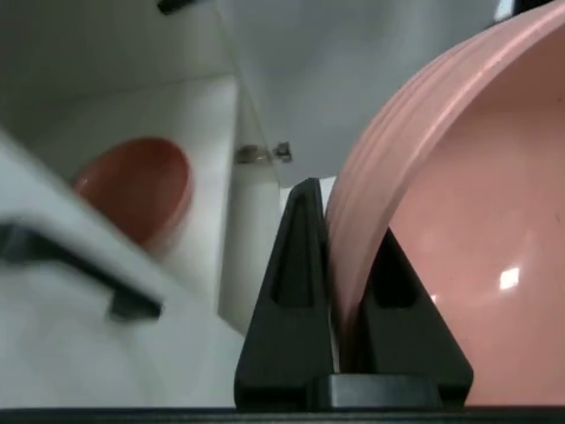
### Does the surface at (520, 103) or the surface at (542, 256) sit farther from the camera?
the surface at (542, 256)

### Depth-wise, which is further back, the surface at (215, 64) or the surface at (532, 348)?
the surface at (215, 64)

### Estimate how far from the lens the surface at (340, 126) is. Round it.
about 65 cm

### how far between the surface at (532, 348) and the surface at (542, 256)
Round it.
about 4 cm

